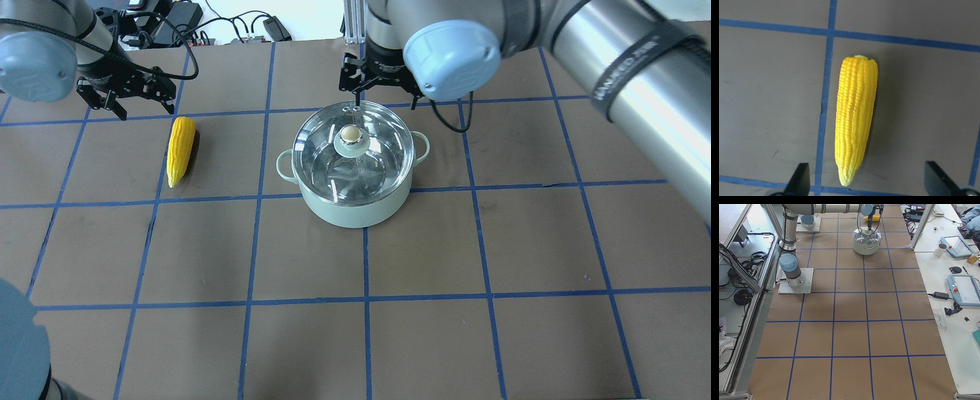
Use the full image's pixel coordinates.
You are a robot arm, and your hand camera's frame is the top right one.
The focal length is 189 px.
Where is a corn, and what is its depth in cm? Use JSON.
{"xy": [855, 118], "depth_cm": 24.5}
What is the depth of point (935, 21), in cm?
26.6
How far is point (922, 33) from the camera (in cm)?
26.9
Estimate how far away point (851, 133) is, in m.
0.249
